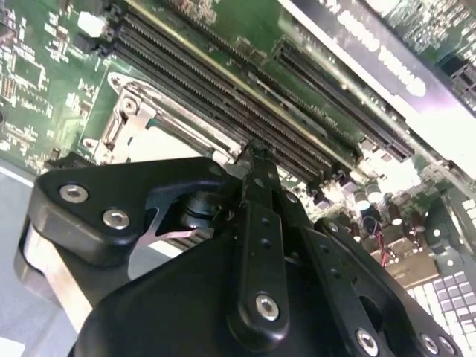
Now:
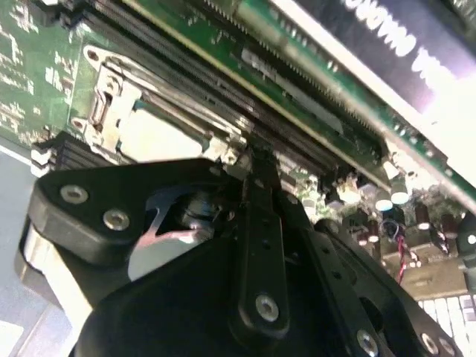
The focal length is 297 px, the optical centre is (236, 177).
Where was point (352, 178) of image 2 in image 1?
[335, 179]
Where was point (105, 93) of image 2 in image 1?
[122, 113]
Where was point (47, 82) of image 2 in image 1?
[66, 105]
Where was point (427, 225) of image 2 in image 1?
[399, 221]
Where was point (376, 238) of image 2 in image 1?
[359, 238]
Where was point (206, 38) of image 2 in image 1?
[223, 60]
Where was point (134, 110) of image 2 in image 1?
[146, 128]
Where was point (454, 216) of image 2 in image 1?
[420, 213]
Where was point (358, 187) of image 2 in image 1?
[342, 185]
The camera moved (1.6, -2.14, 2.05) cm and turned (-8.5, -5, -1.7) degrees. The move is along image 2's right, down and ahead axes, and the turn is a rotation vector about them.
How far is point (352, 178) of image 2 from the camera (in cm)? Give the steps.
Same point in image 1: (335, 179)
Lens distortion: small
With the camera's turn undone = (335, 179) rotated by (8.5, 5, 1.7) degrees = (366, 137)
Disparity in y = 137 − 178 = -41 px
Pixels from centre = 137 − 177 = -40 px
Depth = (focal length × move down − pixels from centre × move ahead) ÷ disparity = (297 × (-2.14) − (-40) × 2.05) ÷ (-41) = (-635.58 − (-82)) ÷ (-41) = -553.58 ÷ (-41) = 13.5 cm
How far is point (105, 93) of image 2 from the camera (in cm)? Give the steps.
Same point in image 1: (122, 113)
Lens distortion: small
With the camera's turn undone = (122, 113) rotated by (8.5, 5, 1.7) degrees = (149, 65)
Disparity in x = 149 − 105 = 44 px
Pixels from centre = 149 − 236 = -87 px
Depth = (focal length × move right − pixels from centre × move ahead) ÷ disparity = (297 × 1.6 − (-87) × 2.05) ÷ 44 = (475.2 − (-178.35)) ÷ 44 = 653.55 ÷ 44 = 14.9 cm
